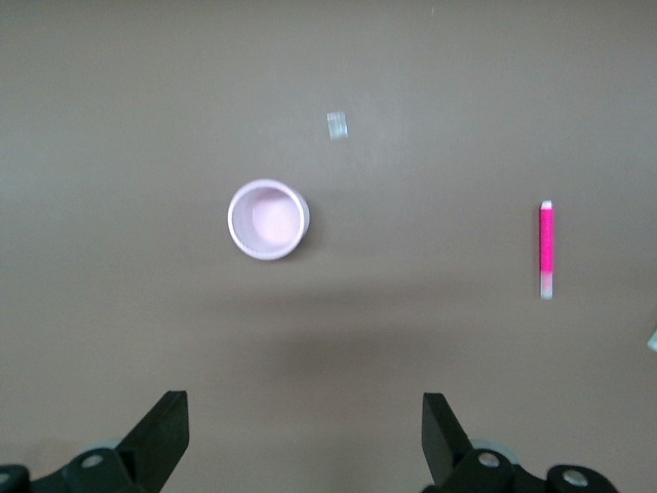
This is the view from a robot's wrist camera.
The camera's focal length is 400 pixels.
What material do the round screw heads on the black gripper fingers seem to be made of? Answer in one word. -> Metal
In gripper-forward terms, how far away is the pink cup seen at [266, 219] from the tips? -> Around 0.389m to go.
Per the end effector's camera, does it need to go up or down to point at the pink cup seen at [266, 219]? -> Head up to aim at the pink cup seen at [266, 219].
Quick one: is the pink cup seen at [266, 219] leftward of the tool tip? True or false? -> true
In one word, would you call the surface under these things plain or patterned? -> Plain
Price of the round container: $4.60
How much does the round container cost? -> $4.60
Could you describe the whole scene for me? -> A pale pinkish-white round cup or bowl and a bright pink pen-like stick with pale ends sit apart on a plain grey-brown surface. A small piece of clear, tape-like material is near the top, and another pale scrap shows at the right edge. Two black gripper fingers reach in from the bottom.
